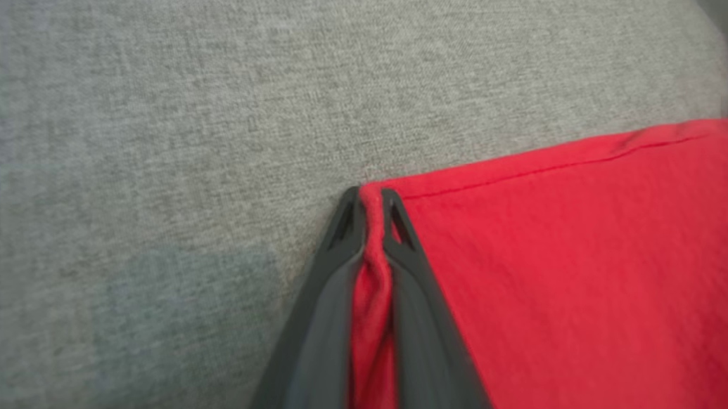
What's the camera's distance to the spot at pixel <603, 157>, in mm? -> About 117 mm from the camera.
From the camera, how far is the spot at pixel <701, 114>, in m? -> It's about 0.145 m away.
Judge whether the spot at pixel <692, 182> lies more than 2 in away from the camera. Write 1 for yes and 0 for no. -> 1
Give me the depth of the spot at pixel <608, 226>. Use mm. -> Somewhere near 112 mm.
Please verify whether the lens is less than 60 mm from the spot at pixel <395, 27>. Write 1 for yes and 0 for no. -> 0
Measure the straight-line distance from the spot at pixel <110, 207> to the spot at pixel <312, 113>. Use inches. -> Looks like 2.1 in.
